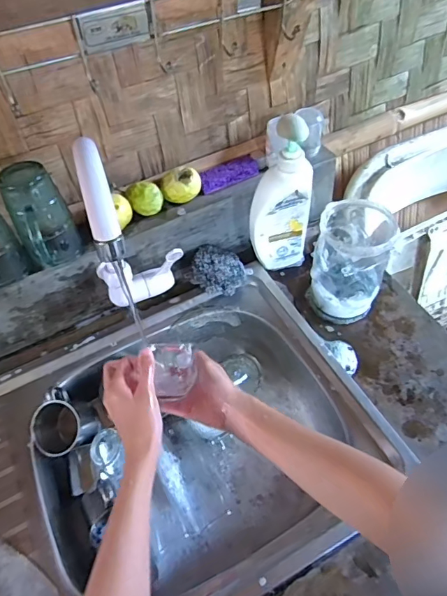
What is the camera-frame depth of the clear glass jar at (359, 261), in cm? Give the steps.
Edges: (370, 201), (328, 320)
Actual size across the line of sight ~ 18.0 cm
Apparent size = sqrt((370 - 328)**2 + (320 - 201)**2) = 126 px
Focal length ~ 440 px
Distance = focal length * actual size / apparent size = 440 * 18.0 / 126 = 62.9 cm
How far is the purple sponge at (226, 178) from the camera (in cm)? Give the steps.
Edges: (201, 185), (258, 162)
Actual size across the line of sight ~ 9.4 cm
Apparent size = sqrt((258 - 201)**2 + (185 - 162)**2) = 61 px
Distance = focal length * actual size / apparent size = 440 * 9.4 / 61 = 67.8 cm
